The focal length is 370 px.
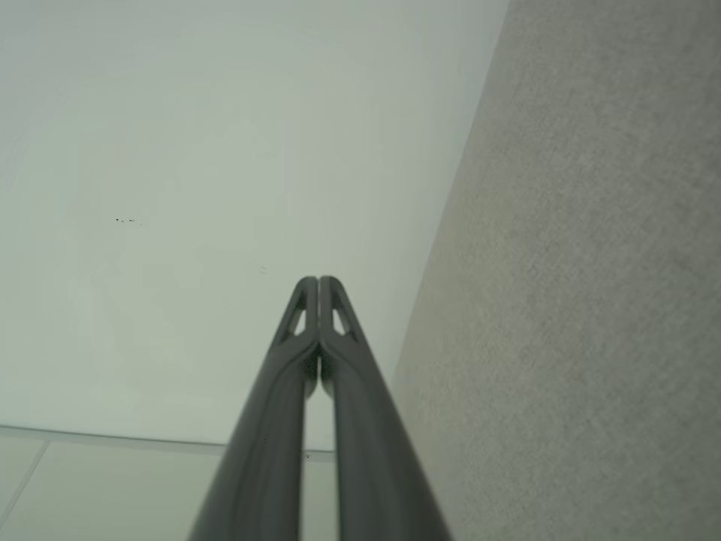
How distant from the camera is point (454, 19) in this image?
0.480 metres

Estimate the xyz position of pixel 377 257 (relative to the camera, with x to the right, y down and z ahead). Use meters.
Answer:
(0.030, -0.025, 0.686)

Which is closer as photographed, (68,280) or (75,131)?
(75,131)

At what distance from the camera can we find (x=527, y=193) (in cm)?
25.1

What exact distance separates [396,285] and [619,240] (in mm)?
552

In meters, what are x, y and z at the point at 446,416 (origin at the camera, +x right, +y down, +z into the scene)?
(0.079, 0.135, 0.352)

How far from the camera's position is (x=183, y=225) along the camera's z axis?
0.615m

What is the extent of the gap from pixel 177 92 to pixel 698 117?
0.566m

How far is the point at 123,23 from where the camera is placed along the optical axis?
17.52 inches

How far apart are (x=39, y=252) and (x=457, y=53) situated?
0.783m

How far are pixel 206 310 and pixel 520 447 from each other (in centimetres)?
62.4

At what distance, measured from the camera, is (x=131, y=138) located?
0.527 m

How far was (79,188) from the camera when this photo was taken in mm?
558

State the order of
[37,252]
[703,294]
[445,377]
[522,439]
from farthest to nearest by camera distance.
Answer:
1. [37,252]
2. [445,377]
3. [522,439]
4. [703,294]

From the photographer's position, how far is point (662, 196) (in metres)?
0.160

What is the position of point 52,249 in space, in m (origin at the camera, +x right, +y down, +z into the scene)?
(-0.569, -0.040, 0.610)

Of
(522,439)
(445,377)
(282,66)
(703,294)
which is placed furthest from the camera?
(282,66)

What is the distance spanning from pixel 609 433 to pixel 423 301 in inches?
11.50

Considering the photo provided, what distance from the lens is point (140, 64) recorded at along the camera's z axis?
1.557 feet

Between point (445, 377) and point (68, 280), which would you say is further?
point (68, 280)

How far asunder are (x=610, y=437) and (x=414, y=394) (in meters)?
0.292

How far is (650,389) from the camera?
0.159 metres

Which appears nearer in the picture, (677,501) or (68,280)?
(677,501)
